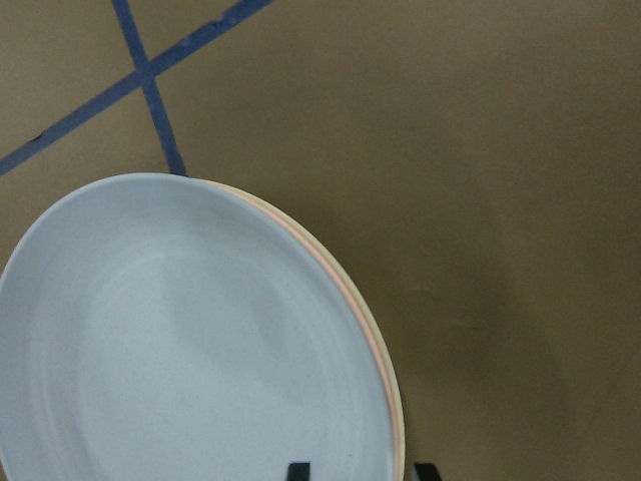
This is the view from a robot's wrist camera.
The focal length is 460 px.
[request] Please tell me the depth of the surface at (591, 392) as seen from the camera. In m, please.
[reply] roughly 0.191 m
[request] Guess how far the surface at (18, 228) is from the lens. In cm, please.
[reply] roughly 30.4 cm
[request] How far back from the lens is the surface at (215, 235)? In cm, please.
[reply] roughly 22.2 cm
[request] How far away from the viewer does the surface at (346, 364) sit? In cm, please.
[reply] roughly 20.4 cm
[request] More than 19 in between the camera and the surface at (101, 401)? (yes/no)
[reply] no
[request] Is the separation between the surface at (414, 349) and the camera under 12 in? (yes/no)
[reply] yes
